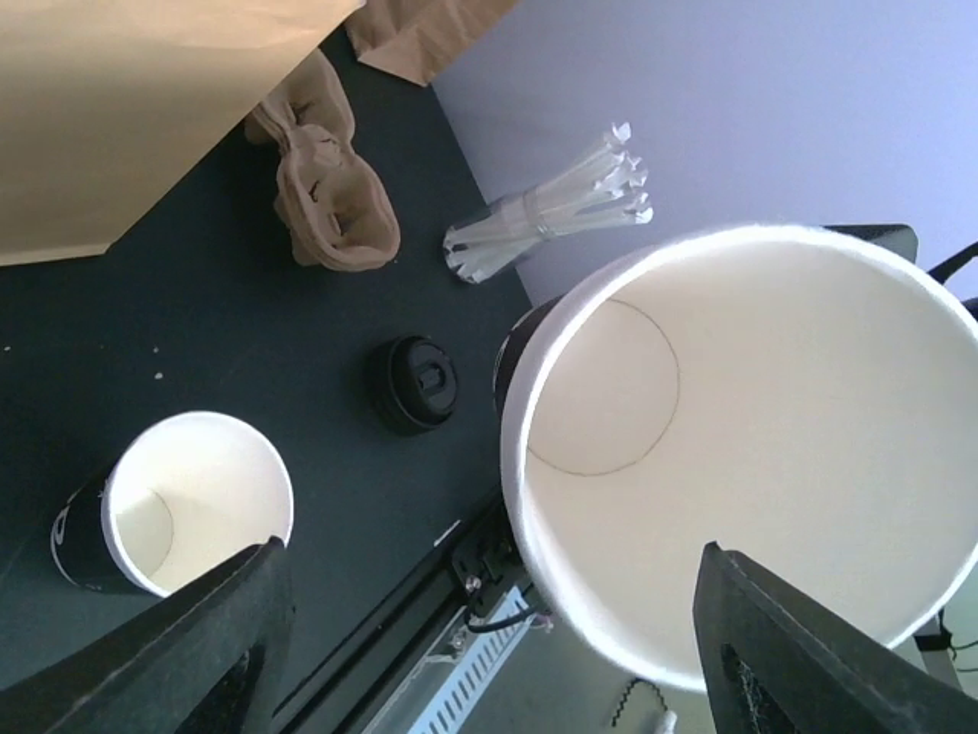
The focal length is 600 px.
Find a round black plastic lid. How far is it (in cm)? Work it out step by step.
Position in the image: (420, 384)
Edges: (402, 338), (425, 431)
Apparent size = sqrt((425 - 402)^2 + (431 - 338)^2) = 96 px
True size ≈ 8.5 cm
Depth = focal length * true size / apparent size = 600 * 8.5 / 96 = 53.1 cm
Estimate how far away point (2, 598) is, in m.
0.292
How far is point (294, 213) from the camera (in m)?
0.458
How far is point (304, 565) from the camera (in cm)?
42.6
